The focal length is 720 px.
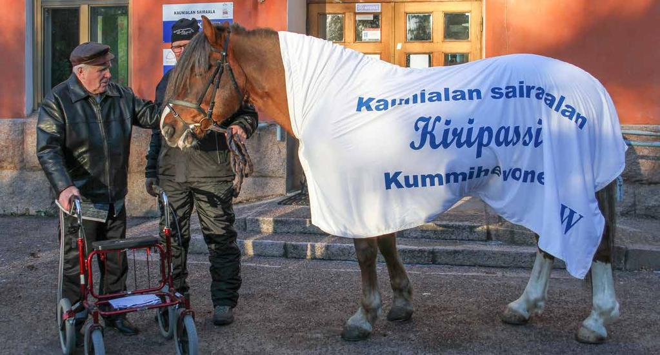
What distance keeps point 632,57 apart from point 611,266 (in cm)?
446

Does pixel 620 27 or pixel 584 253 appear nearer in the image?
pixel 584 253

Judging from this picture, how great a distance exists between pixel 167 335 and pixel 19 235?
15.2 ft

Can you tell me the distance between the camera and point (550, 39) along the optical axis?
8.48 meters

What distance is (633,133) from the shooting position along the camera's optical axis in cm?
802

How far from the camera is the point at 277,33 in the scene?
457 centimetres

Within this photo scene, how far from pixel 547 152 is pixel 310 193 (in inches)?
57.5

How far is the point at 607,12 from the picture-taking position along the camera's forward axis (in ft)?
27.3

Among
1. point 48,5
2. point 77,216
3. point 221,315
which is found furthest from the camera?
point 48,5

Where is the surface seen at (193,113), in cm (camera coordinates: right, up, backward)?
(-83, 39, -438)

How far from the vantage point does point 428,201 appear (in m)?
4.42

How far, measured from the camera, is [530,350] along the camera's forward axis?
444cm

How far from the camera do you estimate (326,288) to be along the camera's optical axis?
5.97 m

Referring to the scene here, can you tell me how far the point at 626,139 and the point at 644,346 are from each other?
420cm

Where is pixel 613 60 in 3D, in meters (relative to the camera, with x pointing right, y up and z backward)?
(3.30, 1.36, -8.33)

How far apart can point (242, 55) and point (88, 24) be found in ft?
20.6

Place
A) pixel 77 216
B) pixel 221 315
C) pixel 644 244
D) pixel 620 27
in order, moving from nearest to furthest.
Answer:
pixel 77 216 < pixel 221 315 < pixel 644 244 < pixel 620 27

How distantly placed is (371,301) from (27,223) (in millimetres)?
6189

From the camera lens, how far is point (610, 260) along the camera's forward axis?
462 cm

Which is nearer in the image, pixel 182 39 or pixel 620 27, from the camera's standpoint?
pixel 182 39

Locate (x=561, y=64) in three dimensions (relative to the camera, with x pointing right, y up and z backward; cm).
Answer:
(150, 73, -463)

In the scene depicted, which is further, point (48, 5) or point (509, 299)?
point (48, 5)

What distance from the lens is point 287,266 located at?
682cm
